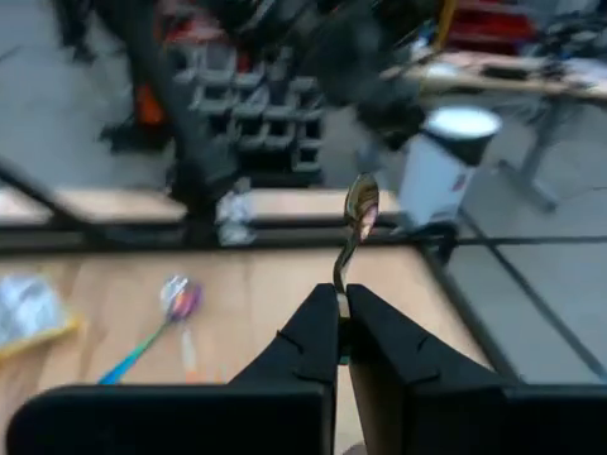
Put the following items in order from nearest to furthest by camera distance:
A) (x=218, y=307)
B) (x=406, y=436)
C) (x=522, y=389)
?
(x=522, y=389), (x=406, y=436), (x=218, y=307)

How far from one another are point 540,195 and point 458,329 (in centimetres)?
272.8

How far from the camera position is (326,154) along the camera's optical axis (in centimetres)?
295.9

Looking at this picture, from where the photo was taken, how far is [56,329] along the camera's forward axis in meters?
0.465

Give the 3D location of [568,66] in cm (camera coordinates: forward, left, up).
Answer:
(254.1, -164.5, 100.2)

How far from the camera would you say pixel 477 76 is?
2.254 m

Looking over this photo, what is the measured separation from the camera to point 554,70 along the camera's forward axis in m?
2.422

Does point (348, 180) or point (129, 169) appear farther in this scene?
point (348, 180)

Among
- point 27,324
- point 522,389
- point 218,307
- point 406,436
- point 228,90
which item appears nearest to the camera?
point 522,389

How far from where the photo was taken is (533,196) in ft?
9.534

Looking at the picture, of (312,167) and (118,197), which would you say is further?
(312,167)

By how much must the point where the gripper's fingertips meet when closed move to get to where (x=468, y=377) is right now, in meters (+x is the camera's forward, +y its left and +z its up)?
(-0.050, -0.015, -0.003)

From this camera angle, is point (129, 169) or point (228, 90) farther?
point (129, 169)

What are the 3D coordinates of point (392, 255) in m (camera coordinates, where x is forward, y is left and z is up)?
(0.702, -0.152, -0.049)

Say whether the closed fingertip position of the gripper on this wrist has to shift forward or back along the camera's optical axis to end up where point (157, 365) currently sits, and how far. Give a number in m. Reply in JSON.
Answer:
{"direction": "forward", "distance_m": 0.366}

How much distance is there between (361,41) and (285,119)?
2027 millimetres

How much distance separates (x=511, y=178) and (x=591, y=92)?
0.875 meters

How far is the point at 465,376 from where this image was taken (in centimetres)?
6.0

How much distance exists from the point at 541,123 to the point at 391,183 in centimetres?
116.2

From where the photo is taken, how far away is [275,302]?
1.906 ft

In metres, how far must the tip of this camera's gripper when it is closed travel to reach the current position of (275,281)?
0.515

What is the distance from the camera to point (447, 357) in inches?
2.60

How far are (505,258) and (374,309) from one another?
2430 millimetres

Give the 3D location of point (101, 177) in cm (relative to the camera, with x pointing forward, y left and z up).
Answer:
(236.3, 117.9, 29.1)

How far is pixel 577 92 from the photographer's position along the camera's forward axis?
2.336 metres

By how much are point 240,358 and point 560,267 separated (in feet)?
7.540

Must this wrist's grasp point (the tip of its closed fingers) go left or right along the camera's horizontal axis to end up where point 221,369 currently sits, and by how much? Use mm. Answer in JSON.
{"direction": "left", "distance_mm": 106}
